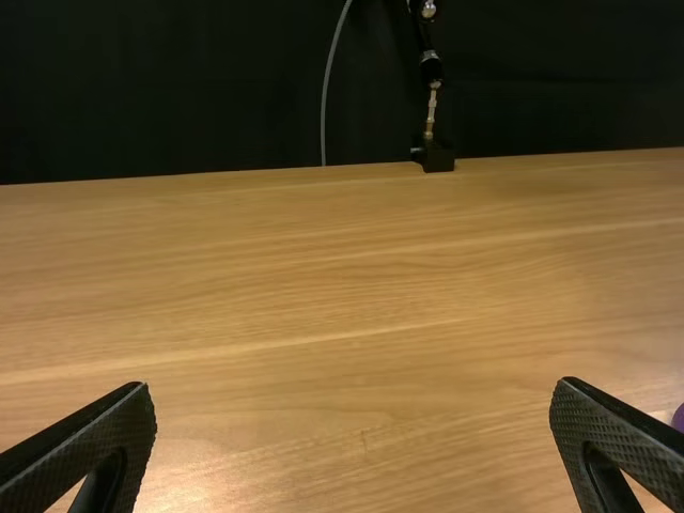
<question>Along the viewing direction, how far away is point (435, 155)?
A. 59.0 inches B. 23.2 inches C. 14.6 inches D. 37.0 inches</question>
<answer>B</answer>
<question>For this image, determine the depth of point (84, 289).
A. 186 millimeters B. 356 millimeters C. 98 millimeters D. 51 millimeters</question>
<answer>B</answer>
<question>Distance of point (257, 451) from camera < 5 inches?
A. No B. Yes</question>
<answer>A</answer>
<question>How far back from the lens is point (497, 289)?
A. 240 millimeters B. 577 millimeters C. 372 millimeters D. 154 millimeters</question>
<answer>C</answer>
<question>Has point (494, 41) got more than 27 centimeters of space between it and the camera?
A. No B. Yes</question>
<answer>B</answer>
